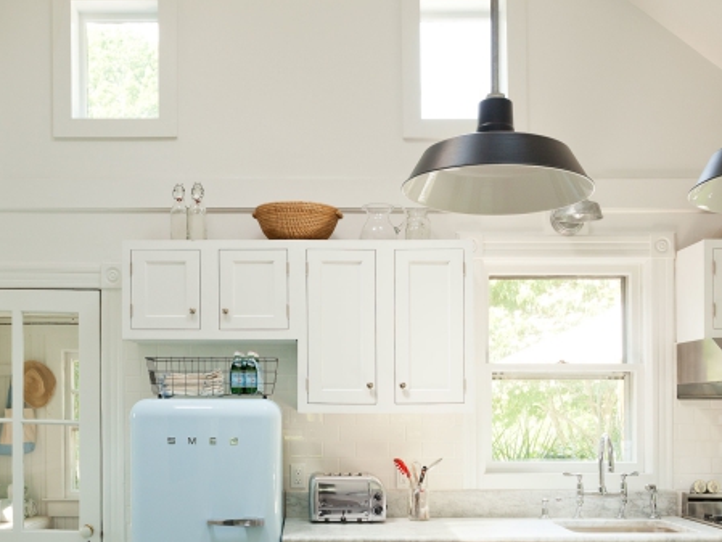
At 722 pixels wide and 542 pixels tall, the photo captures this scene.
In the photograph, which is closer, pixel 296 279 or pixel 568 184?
pixel 568 184

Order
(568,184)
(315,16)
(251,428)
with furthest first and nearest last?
(315,16), (251,428), (568,184)

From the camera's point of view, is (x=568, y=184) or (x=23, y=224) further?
(x=23, y=224)

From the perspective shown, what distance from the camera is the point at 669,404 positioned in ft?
16.7

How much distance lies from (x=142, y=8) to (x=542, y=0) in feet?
6.60

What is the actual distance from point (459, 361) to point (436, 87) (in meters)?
1.45

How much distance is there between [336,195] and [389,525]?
1606mm

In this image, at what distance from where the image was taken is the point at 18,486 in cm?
493

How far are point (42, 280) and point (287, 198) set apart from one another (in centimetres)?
123

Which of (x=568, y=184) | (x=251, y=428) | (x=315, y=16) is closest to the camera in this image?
(x=568, y=184)

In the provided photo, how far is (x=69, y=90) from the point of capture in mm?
5173

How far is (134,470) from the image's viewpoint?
4.42 metres

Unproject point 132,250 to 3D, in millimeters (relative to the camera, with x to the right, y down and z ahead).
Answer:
(-1030, -94, 4754)

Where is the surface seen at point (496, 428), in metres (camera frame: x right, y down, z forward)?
(0.68, 0.79, 5.22)

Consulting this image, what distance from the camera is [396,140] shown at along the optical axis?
5.18m

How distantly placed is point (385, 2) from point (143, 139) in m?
1.38

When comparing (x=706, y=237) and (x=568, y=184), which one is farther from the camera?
(x=706, y=237)

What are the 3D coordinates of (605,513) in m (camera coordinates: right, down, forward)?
(1.19, 1.18, 5.00)

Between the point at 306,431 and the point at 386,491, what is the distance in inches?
19.1

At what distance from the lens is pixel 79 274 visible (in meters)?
5.07

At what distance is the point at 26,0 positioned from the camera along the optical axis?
17.1 feet

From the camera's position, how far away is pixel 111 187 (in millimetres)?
5114

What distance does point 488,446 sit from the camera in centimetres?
512
